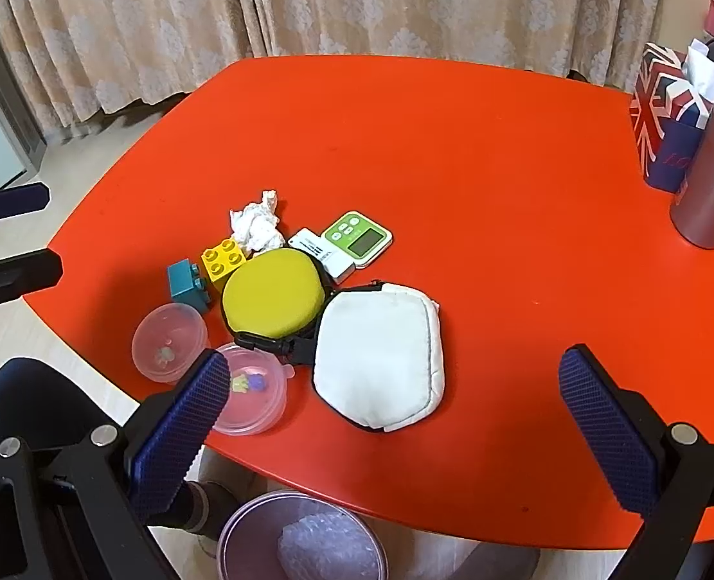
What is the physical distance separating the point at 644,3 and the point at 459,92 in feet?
3.195

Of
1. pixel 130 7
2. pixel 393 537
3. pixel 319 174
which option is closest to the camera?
pixel 319 174

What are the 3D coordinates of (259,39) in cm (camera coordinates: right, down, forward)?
(-33.4, -79.2, 106.3)

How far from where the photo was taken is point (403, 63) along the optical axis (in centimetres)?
48.4

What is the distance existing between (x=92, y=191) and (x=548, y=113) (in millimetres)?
572

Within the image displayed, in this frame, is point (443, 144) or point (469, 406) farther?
point (443, 144)

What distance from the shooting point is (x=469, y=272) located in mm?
278

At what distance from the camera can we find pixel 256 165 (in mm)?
387

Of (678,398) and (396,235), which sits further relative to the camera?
(396,235)

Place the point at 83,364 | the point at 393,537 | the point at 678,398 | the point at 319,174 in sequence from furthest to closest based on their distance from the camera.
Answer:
the point at 83,364 → the point at 393,537 → the point at 319,174 → the point at 678,398

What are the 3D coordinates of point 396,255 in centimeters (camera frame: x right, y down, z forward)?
(3.0, -2.6, 29.6)

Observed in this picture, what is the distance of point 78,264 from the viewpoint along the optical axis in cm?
34.5

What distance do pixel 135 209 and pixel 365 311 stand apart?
12.07 inches

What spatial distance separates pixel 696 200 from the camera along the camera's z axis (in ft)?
0.763

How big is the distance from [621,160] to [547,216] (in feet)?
0.437

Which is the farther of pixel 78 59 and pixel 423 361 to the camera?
pixel 78 59

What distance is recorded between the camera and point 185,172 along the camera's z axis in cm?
40.1

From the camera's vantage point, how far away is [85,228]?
37.7cm

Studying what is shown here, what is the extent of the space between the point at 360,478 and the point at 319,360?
0.075 m

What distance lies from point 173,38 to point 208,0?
0.675 feet

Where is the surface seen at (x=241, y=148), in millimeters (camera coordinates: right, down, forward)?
(-132, -155, 411)

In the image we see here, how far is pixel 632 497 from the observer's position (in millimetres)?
62

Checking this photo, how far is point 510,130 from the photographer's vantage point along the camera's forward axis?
0.369 meters
